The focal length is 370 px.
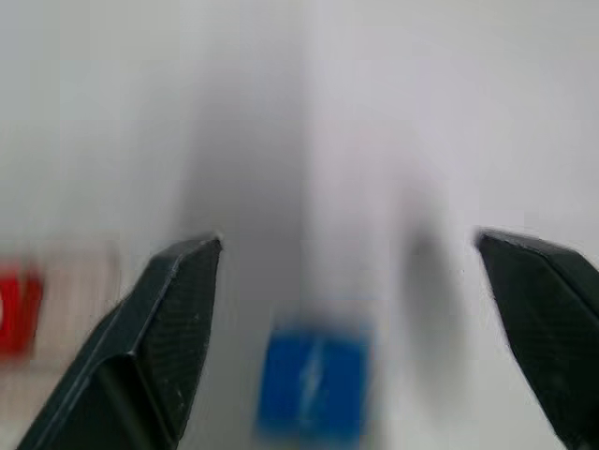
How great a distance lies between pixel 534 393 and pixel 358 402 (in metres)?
0.044

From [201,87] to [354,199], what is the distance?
0.290 ft

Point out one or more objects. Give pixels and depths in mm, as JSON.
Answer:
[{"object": "blue block", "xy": [313, 379], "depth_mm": 105}]

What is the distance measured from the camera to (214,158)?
151mm

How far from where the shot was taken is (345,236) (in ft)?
0.434

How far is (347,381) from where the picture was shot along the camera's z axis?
0.105 metres

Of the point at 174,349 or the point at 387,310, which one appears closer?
the point at 174,349

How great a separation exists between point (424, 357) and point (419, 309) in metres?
0.015

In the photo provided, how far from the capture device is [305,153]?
0.484 feet

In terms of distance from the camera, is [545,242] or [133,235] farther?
[133,235]

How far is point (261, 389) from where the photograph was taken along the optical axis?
0.341 ft

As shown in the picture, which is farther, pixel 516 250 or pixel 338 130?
pixel 338 130

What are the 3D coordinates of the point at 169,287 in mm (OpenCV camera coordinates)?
(-23, 12, 68)

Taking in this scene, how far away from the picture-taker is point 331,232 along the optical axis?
134 mm

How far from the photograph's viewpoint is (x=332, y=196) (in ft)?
0.456

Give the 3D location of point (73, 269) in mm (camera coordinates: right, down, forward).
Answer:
(-84, 17, 138)

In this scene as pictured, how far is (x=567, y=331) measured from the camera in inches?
2.58

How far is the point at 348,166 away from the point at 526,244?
7.4cm
